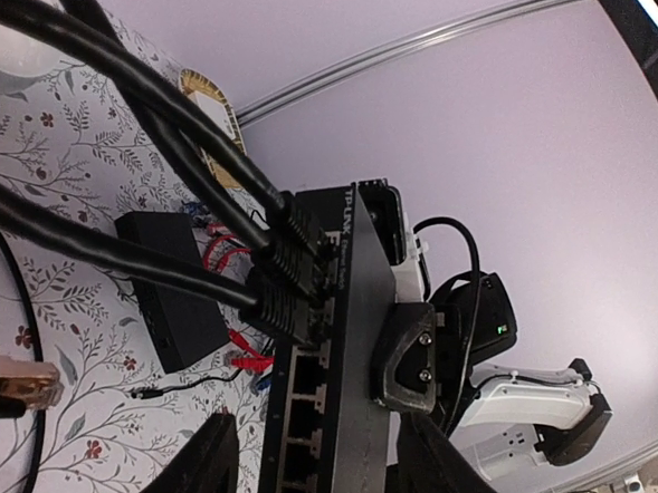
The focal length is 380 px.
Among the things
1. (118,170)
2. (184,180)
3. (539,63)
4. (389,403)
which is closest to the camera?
(184,180)

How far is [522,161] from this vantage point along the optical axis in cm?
69.7

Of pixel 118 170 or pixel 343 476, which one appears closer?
pixel 343 476

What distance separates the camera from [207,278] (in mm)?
83

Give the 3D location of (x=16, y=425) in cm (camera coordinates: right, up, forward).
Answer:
(-19.8, -11.7, 16.7)

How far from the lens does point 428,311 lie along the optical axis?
8.14 inches

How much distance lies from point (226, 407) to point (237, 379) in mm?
49

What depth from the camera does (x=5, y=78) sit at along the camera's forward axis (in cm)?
17.5

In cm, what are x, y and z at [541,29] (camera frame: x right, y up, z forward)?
(49.5, 49.6, 68.7)

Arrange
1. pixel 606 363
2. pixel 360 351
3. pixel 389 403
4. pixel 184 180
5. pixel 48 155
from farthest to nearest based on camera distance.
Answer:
pixel 606 363, pixel 48 155, pixel 389 403, pixel 360 351, pixel 184 180

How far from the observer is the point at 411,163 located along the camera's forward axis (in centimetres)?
75.0

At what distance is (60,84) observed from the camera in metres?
0.297

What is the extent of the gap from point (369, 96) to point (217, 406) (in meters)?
0.671

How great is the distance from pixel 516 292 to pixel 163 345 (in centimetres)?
63.6

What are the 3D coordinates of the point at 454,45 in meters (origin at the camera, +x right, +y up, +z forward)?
(0.282, 0.446, 0.737)

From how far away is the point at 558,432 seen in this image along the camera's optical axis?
36.7 cm

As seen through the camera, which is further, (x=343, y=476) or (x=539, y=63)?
(x=539, y=63)

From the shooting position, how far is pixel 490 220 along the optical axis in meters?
0.708

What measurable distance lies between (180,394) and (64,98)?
1.056ft

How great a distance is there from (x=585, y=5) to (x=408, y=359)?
0.989m

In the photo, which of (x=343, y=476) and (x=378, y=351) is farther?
(x=378, y=351)

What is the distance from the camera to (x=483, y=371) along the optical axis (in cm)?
35.3

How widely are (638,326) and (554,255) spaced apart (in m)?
0.259
